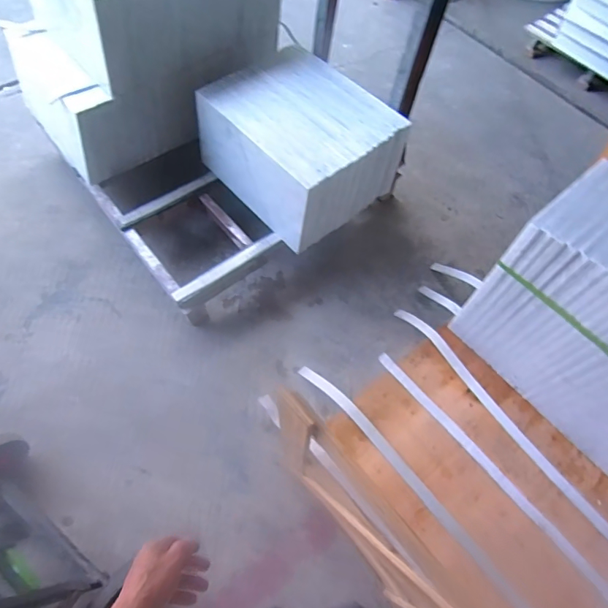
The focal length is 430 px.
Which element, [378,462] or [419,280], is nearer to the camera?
[378,462]

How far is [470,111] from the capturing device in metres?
2.515

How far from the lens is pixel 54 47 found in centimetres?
170.5

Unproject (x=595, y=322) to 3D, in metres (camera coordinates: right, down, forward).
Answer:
(0.706, 0.045, 1.045)

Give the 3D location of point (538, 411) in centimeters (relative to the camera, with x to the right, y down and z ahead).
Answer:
(78.0, 35.9, 143.8)

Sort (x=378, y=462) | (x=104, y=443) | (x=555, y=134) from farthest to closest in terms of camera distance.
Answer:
1. (x=555, y=134)
2. (x=104, y=443)
3. (x=378, y=462)

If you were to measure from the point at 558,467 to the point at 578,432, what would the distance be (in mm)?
128

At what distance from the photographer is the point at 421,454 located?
1.348 metres

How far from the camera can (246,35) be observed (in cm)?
174.0

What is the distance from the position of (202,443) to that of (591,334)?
1197 mm

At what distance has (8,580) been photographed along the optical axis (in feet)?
3.101

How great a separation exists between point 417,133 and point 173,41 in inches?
57.17

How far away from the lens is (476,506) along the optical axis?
1295 millimetres

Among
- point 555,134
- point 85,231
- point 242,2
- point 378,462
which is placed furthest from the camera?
point 555,134

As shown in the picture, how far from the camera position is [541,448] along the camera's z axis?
4.539 feet

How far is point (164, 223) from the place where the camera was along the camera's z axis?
1755 millimetres

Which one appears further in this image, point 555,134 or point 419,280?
point 555,134

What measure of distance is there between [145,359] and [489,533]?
1.253m

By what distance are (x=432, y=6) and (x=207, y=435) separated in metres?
1.517

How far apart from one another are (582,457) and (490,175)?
4.445ft

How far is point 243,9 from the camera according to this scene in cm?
163.8

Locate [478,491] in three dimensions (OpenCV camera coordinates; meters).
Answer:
(0.527, 0.566, 1.306)
